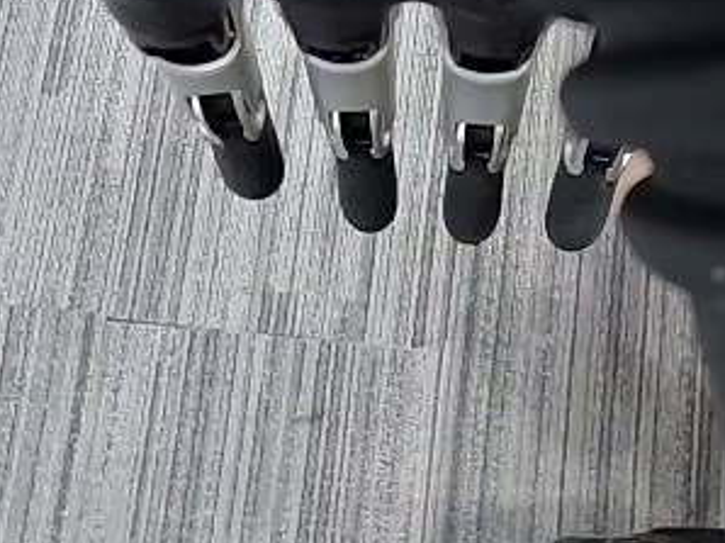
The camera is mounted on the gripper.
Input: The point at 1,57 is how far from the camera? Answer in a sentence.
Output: The estimated depth of the point at 1,57 from the camera is 31.6 inches.
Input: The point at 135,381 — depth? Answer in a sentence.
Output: In this image, the depth of the point at 135,381 is roughly 26.8 inches.
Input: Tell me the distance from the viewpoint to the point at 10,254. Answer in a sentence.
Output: The point at 10,254 lies at roughly 28.9 inches from the camera.
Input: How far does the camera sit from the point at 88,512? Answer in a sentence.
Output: From the viewpoint of this photo, the point at 88,512 is 25.5 inches away.
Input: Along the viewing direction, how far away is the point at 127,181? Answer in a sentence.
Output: The distance between the camera and the point at 127,181 comes out to 29.3 inches.
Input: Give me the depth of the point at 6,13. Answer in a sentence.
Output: The depth of the point at 6,13 is 32.2 inches.
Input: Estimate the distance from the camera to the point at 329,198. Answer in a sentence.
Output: From the lens, the point at 329,198 is about 28.2 inches away.
